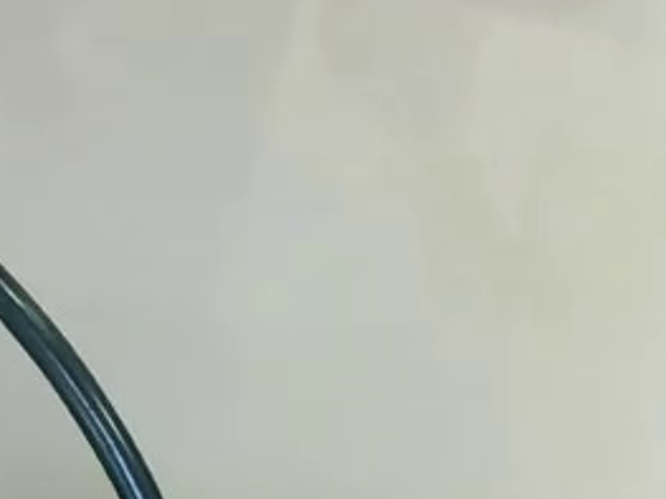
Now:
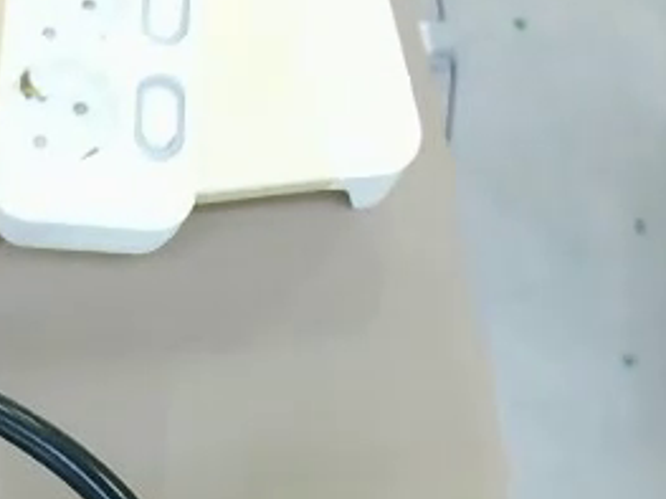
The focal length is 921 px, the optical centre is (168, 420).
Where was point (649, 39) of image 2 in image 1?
out of view
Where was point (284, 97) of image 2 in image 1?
out of view
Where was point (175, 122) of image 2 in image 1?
out of view
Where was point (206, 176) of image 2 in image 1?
out of view
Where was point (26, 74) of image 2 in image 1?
out of view
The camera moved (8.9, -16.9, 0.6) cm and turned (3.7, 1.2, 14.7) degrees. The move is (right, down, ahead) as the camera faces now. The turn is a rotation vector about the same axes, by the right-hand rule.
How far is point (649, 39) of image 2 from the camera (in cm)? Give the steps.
Match in image 1: out of view, so can't triangulate
Depth by eye ≈ 146.6 cm
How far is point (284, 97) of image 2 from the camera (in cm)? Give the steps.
Match in image 1: out of view, so can't triangulate
Depth by eye ≈ 34.7 cm
